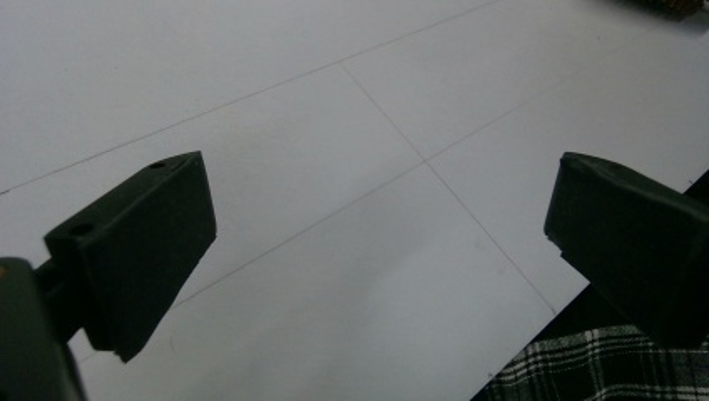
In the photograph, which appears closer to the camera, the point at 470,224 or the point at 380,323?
the point at 380,323

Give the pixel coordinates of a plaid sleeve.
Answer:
(567, 368)

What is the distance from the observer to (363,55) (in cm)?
25.3

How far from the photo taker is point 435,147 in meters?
0.225

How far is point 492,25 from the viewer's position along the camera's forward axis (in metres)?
0.290

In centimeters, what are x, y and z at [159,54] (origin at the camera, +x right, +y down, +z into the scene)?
(-12.2, -9.2, 22.6)

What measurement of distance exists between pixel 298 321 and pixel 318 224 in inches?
1.95

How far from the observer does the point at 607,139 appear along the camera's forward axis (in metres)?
0.251

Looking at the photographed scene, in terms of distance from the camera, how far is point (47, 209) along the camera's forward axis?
17.1 cm

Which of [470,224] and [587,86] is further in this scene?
[587,86]

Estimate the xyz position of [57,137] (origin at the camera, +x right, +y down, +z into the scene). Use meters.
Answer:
(-0.156, -0.033, 0.189)

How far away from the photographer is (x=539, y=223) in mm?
212

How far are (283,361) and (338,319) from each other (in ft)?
0.099

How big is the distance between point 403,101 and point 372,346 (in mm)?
153

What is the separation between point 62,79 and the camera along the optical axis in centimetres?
20.6

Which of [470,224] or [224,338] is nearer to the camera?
[224,338]

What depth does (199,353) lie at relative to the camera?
15.4 centimetres

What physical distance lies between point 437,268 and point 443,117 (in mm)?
103
